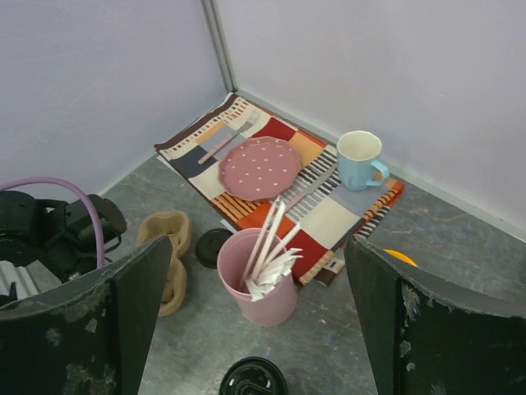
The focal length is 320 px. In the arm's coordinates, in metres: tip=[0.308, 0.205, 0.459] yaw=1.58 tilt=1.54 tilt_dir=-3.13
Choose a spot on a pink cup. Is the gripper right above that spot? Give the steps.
Pink cup: pixel (271, 310)
Going straight down, the gripper lands at: (302, 390)
Error right in the image ≈ -0.035 m
Error up in the image ≈ 0.097 m
Image right, in the arm's axes = (cos(yaw), sin(yaw)) = (cos(1.58), sin(1.58)) = (-0.009, 1.000)
Image up, in the arm's axes = (-sin(yaw), cos(yaw)) = (-1.000, -0.009)
Move = error right × image right + error up × image up = -0.035 × (-0.009, 1.000) + 0.097 × (-1.000, -0.009) = (-0.097, -0.036) m
Target = tip + move = (0.308, 0.205) + (-0.097, -0.036) = (0.211, 0.169) m
Length of the move = √((-0.097)² + (-0.036)²) = 0.103 m
Lined up (within 0.02 m)? 0.103 ≥ 0.02, so no
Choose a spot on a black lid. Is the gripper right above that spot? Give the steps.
Black lid: pixel (252, 376)
Going straight down, the gripper lands at: (302, 390)
Error right in the image ≈ -0.057 m
Error up in the image ≈ 0.000 m
Image right, in the arm's axes = (cos(yaw), sin(yaw)) = (cos(1.58), sin(1.58)) = (-0.009, 1.000)
Image up, in the arm's axes = (-sin(yaw), cos(yaw)) = (-1.000, -0.009)
Move = error right × image right + error up × image up = -0.057 × (-0.009, 1.000) + 0.000 × (-1.000, -0.009) = (0.001, -0.057) m
Target = tip + move = (0.308, 0.205) + (0.001, -0.057) = (0.309, 0.148) m
Length of the move = √(0.001² + (-0.057)²) = 0.057 m
Lined up (within 0.02 m)? 0.057 ≥ 0.02, so no
